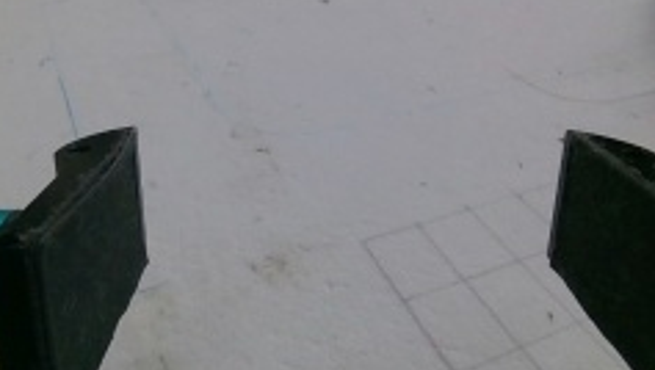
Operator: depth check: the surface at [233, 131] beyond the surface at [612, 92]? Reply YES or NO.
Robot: NO
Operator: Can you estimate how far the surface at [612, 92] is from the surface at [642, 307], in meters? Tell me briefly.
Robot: Just about 0.209 metres.
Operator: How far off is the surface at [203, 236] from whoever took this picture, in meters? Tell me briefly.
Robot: Roughly 0.177 metres from the viewpoint.
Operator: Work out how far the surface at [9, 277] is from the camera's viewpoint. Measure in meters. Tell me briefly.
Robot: About 0.064 metres.
